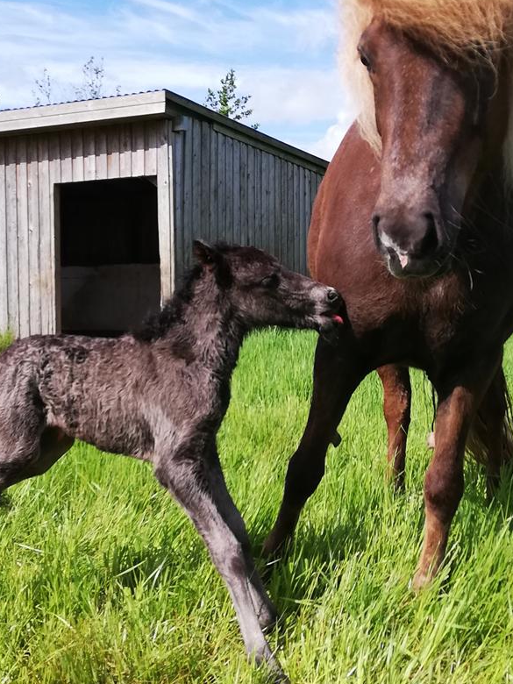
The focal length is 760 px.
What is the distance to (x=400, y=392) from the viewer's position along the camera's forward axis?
14.4 ft

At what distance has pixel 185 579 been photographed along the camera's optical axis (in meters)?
2.99

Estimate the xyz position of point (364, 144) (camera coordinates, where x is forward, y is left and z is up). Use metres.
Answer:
(3.31, -0.47, 0.87)

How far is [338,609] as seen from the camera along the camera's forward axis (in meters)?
2.71

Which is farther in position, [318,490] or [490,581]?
[318,490]

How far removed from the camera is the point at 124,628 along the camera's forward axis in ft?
8.30

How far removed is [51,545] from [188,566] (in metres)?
0.59

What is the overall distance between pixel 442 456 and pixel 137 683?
1.38 metres

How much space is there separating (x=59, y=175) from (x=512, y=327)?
10.5 m

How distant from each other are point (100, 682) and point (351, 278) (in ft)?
5.36

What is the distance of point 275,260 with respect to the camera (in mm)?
2604

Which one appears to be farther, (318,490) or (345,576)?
(318,490)

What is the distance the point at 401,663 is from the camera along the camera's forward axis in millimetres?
2487

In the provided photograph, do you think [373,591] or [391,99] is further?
[373,591]

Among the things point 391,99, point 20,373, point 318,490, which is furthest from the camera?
point 318,490

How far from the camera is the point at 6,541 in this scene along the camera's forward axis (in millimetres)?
3318

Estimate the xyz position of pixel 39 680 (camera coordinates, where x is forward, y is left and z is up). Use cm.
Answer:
(240, 67, -104)

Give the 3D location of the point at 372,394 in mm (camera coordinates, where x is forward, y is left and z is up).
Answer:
(6951, -1052, -464)

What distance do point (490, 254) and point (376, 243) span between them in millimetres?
1056

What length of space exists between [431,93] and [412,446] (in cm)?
363

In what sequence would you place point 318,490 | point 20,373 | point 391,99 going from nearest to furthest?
point 391,99 < point 20,373 < point 318,490

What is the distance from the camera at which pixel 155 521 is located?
350cm

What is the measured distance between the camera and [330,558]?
3130mm
